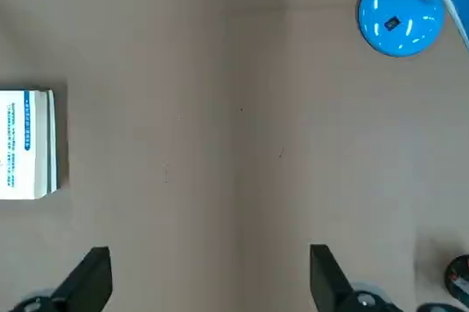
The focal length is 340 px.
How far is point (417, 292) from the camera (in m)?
0.578
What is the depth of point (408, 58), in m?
0.569
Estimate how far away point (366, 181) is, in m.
0.574
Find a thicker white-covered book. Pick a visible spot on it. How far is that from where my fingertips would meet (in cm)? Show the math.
Where the fingertips would meet: at (213, 246), depth ≈ 15.6 cm
Thicker white-covered book: at (2, 128), depth ≈ 51.5 cm
Ahead = object depth − fingertip depth = 51.5 − 15.6 = 35.9 cm
Right of the fingertips ≈ -34.4 cm
Down from the fingertips ≈ -5.4 cm
Straight-line distance = √(ahead² + right² + down²) = √(35.9² + (-34.4)² + (-5.4)²) = 50.0 cm
